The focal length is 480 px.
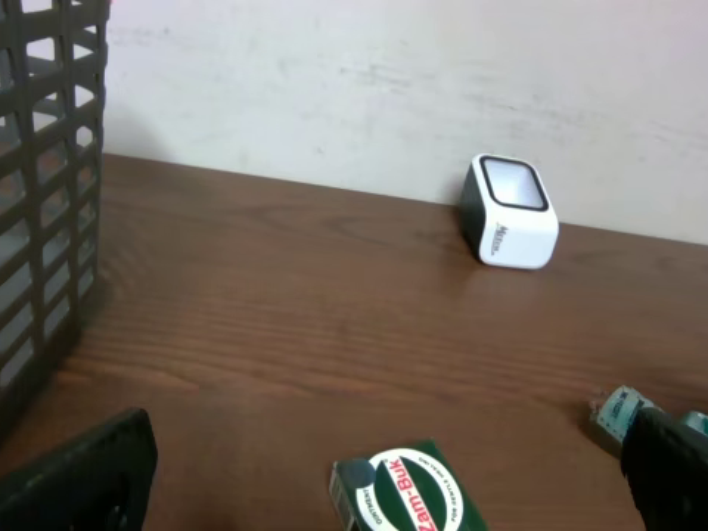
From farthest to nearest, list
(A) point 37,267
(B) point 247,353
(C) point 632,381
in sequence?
(C) point 632,381
(B) point 247,353
(A) point 37,267

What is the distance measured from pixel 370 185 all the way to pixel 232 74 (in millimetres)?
201

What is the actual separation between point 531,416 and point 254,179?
0.406m

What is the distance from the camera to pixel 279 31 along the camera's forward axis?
0.510m

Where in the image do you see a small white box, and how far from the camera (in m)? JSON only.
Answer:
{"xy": [512, 211], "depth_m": 0.484}

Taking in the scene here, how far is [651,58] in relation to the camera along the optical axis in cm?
53.6

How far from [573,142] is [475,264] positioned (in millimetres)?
228

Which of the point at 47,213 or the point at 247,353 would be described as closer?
the point at 47,213

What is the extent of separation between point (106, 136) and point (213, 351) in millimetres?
354

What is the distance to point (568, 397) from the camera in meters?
0.359

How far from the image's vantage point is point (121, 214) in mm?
459

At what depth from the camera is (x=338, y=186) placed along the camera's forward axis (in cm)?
60.5

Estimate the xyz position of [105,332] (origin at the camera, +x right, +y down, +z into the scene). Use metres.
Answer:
(-0.165, 0.045, 0.331)

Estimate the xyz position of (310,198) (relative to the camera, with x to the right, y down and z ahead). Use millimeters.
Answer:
(-49, -78, 562)

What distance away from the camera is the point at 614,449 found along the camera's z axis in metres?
0.322

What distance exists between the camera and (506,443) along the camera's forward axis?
0.310m

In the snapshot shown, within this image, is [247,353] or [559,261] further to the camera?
[559,261]

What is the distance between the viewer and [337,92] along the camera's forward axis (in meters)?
0.544
